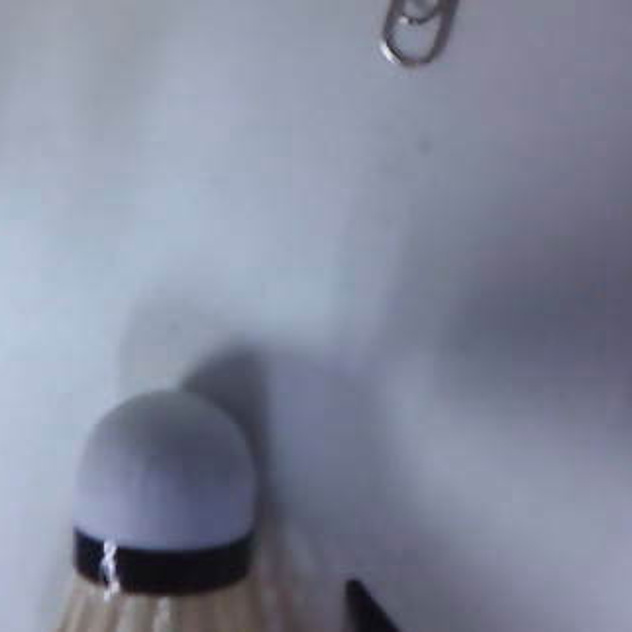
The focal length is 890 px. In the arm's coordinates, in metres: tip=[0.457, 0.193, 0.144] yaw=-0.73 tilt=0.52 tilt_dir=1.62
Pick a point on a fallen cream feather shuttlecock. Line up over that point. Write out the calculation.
Fallen cream feather shuttlecock: pixel (161, 568)
Spot straight below the gripper: (244, 466)
Error right in the image ≈ -0.008 m
Error up in the image ≈ -0.011 m
Image right, in the arm's axes = (cos(yaw), sin(yaw)) = (cos(-0.73), sin(-0.73)) = (0.745, -0.667)
Image up, in the arm's axes = (-sin(yaw), cos(yaw)) = (0.667, 0.745)
Move = error right · image right + error up · image up = -0.008 · (0.745, -0.667) + (-0.011) · (0.667, 0.745) = (-0.013, -0.003) m
New position = tip + move = (0.457, 0.193) + (-0.013, -0.003) = (0.444, 0.190) m
Distance to move = √((-0.013)² + (-0.003)²) = 0.013 m
Lined up already (within 0.02 m)? 0.013 < 0.02, so yes
